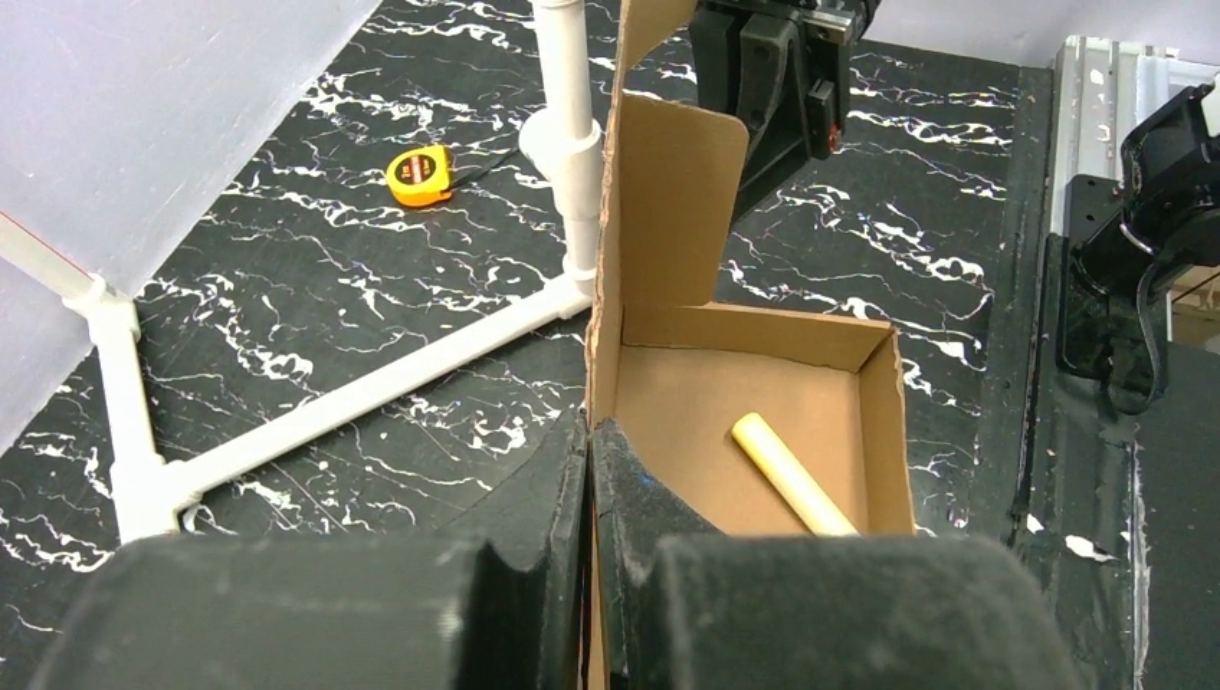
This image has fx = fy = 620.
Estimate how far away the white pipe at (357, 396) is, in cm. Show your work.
Real size ≈ 32.3 cm
Edge pixels: (182, 481), (581, 289)
Size in pixels = √((581 - 182)² + (481 - 289)²) = 443 px
Distance from the camera = focal length × real size / size in pixels = 620 × 32.3 / 443 = 45.2 cm
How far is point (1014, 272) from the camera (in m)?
0.508
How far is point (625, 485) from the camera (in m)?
0.097
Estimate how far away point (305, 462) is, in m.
0.470
